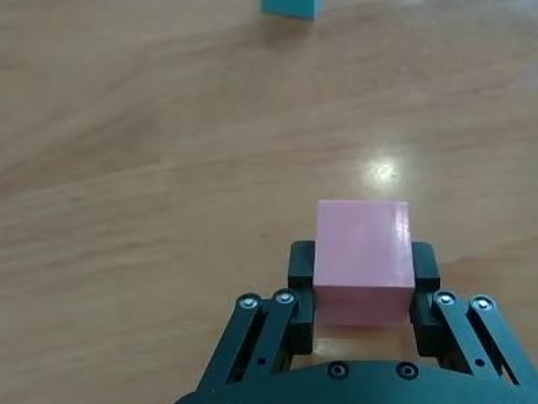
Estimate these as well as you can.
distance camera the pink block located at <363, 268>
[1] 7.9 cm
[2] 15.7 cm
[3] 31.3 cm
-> 2
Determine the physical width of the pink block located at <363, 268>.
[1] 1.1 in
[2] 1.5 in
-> 1
